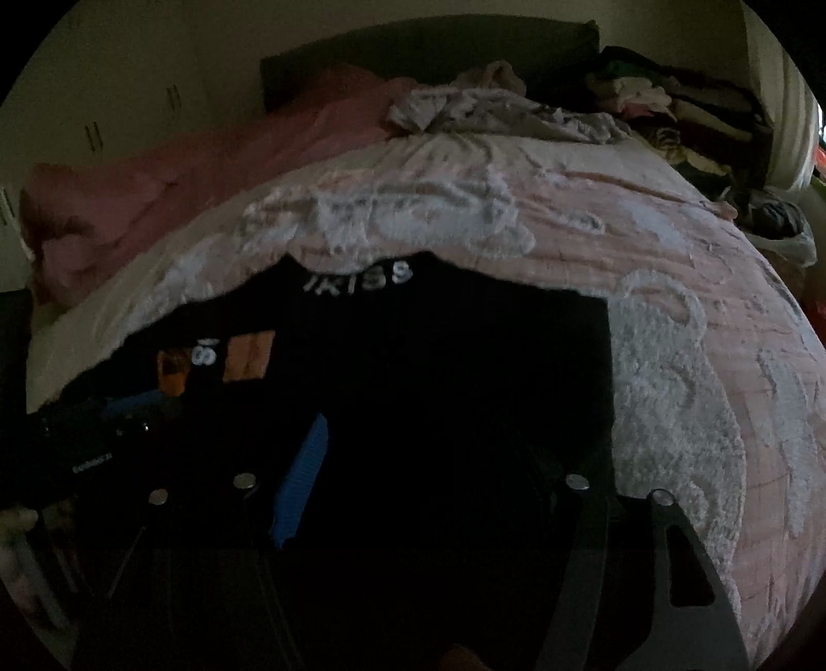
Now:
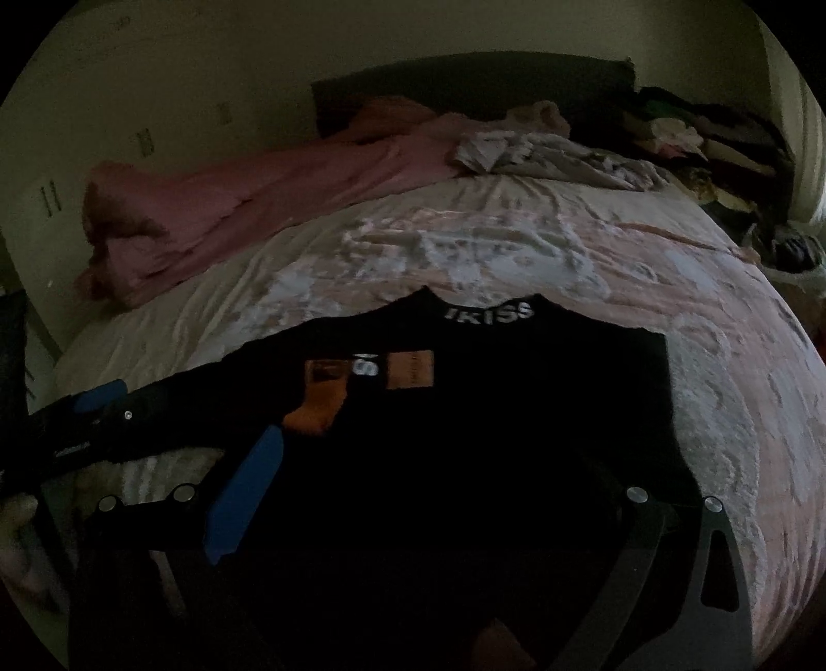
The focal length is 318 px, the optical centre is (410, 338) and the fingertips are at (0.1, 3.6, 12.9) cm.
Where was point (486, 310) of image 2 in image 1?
[351, 276]
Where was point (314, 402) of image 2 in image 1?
[163, 401]
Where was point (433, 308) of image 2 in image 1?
[294, 279]
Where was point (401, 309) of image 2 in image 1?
[259, 283]
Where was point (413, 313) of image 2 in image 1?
[270, 287]
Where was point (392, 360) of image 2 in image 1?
[231, 346]
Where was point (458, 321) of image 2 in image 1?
[316, 292]
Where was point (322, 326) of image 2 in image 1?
[191, 311]
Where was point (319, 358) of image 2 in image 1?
[170, 348]
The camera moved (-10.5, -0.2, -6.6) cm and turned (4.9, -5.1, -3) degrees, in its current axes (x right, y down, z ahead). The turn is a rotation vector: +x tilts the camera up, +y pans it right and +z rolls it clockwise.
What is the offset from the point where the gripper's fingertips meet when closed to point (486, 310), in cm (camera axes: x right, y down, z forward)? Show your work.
In image 1: (351, 276)
Lens distortion: small
Without the rotation = (351, 276) rotated by (-4.9, 5.1, 3) degrees = (383, 302)
Shift in x = 383 - 486 = -103 px
Pixels from centre = 383 - 410 = -27 px
Depth = (focal length * move right - pixels from centre * move ahead) / shift = (318 * (-10.5) - (-27) * (-6.6)) / (-103) = (-3339 - 178.2) / (-103) = -3517.2 / (-103) = 34.1 cm
Right of the camera = (x - centre x) * depth / focal length = (486 - 410) * 34.1 / 318 = 8.1 cm
Down from the camera = (y - centre y) * depth / focal length = (310 - 338) * 34.1 / 318 = -3.0 cm
Offset = (right, down, depth) - fingertips = (8.1, -3.0, 34.1) - (0.1, 3.6, 12.9) = (8.0, -6.6, 21.2) cm
Between the fingers? no
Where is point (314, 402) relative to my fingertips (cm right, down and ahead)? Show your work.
In image 1: (163, 401)
Lens distortion: too large to triangulate
Depth ≈ 27.0 cm
Right of the camera ≈ -8.6 cm
Down from the camera ≈ 5.8 cm
Offset = (right, down, depth) - fingertips = (-8.6, 5.8, 27.0) - (0.1, 3.6, 12.9) = (-8.7, 2.2, 14.1) cm
Between the fingers? no
